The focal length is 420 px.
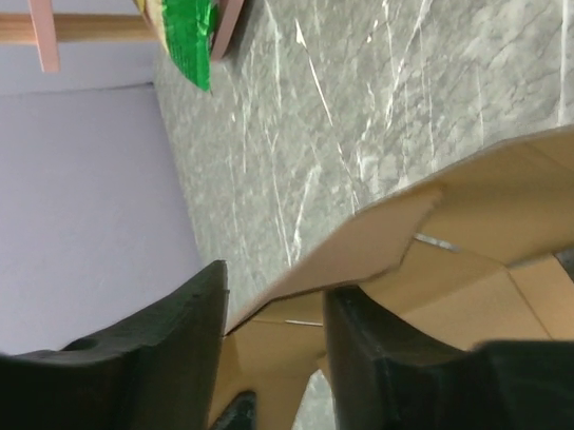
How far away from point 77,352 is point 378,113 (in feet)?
0.84

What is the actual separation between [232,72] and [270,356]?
0.34 meters

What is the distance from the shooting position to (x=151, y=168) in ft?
2.70

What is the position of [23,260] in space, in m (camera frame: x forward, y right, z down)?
(0.693, -0.443, 0.077)

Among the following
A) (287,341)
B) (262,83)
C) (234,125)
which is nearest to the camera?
(287,341)

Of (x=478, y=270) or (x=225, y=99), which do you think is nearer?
(x=478, y=270)

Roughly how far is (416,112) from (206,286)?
0.19 metres

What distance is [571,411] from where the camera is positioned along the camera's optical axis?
0.03m

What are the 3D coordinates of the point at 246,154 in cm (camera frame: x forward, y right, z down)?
(49.5, -4.8, -7.2)

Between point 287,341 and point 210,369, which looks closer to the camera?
point 210,369

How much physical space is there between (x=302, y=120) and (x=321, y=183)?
0.06 meters

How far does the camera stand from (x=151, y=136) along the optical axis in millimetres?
841

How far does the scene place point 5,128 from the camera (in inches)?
29.17

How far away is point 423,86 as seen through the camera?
0.25 meters

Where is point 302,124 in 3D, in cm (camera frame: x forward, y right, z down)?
(37.5, 1.4, -8.1)

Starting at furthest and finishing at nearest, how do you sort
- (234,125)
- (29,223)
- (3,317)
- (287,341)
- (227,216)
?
(29,223), (3,317), (227,216), (234,125), (287,341)

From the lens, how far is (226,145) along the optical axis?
546 mm

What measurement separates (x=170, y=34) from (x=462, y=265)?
0.35 meters

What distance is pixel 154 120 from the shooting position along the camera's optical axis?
0.85 meters

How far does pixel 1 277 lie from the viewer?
0.67m

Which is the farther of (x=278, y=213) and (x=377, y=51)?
(x=278, y=213)

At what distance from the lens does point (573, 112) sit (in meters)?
0.18

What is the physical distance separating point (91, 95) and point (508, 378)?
0.92 metres
